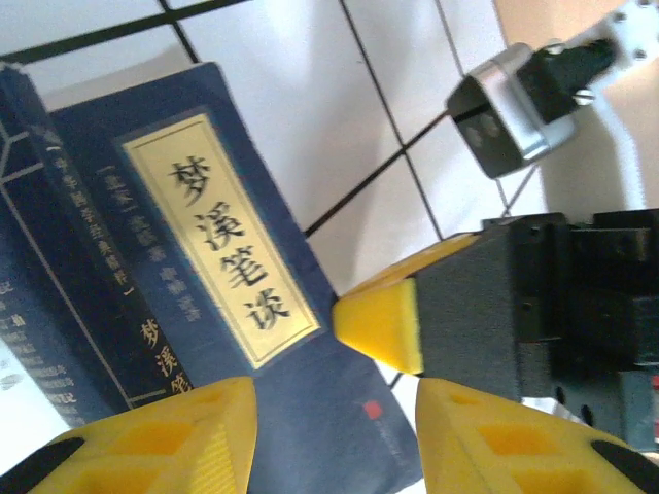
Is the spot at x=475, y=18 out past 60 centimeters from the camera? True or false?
False.
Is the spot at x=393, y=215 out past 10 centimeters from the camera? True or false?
True.
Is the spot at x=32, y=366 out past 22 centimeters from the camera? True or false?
False.
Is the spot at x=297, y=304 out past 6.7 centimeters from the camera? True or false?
True.
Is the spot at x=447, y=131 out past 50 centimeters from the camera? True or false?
False.
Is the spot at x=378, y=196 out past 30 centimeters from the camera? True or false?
False.
